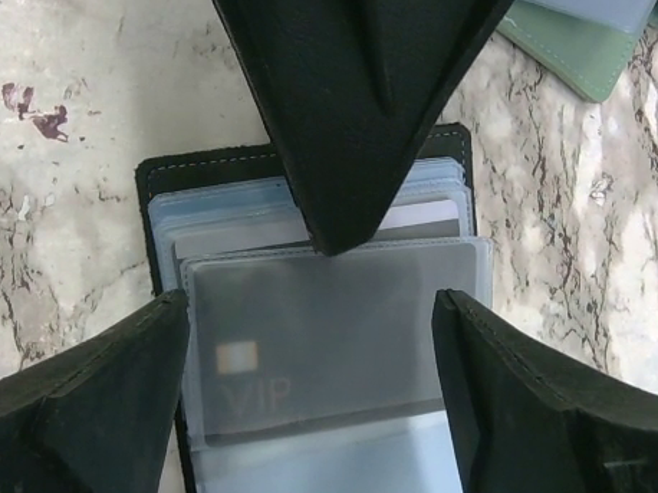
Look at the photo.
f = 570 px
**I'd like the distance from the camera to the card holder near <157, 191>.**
163 millimetres.

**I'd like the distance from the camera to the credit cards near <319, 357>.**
168 millimetres.

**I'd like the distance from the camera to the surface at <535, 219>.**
196 millimetres.

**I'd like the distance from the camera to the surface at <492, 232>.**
192 millimetres.

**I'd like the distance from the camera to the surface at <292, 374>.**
166 millimetres.

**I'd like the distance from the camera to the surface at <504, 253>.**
194 millimetres.

